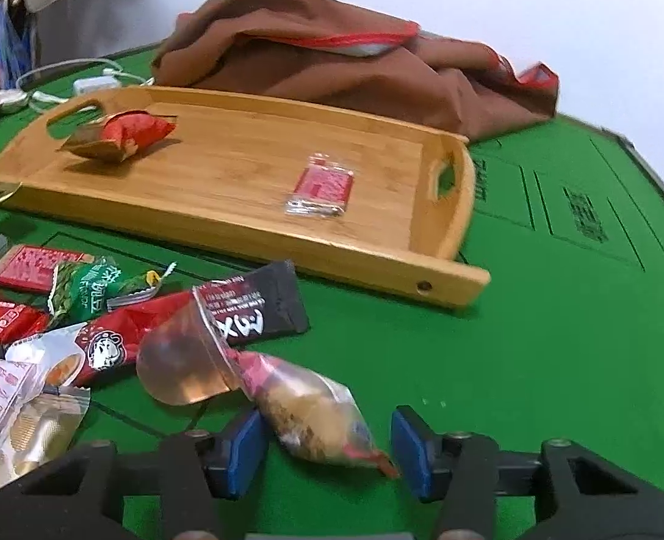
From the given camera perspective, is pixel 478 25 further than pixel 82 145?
Yes

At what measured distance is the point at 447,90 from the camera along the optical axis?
418 mm

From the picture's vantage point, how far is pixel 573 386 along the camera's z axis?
0.691 ft

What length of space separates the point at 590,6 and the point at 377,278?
81.1 centimetres

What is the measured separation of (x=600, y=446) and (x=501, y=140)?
45.6cm

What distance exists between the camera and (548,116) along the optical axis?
27.70 inches

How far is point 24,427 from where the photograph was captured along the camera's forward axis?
0.435 ft

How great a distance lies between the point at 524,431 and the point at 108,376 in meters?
0.19

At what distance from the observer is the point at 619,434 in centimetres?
18.6

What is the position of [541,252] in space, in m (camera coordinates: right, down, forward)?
(0.160, -0.015, 0.322)

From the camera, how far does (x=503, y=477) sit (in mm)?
84

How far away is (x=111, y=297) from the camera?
18.7cm

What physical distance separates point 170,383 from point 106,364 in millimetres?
33

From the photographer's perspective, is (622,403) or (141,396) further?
(622,403)

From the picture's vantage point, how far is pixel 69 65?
2.175 feet

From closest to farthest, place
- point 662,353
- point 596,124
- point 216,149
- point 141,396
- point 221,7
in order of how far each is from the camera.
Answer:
point 141,396
point 662,353
point 216,149
point 221,7
point 596,124

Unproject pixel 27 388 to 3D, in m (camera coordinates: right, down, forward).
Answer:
(-0.119, 0.044, 0.144)

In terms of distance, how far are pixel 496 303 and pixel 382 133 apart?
0.800ft

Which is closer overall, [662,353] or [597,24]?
[662,353]

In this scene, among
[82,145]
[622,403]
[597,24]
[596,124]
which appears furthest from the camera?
[596,124]

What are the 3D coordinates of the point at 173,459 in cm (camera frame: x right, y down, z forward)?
(-3.1, 3.6, 7.9)

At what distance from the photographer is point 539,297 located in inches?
10.67

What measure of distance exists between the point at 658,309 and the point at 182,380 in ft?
1.09
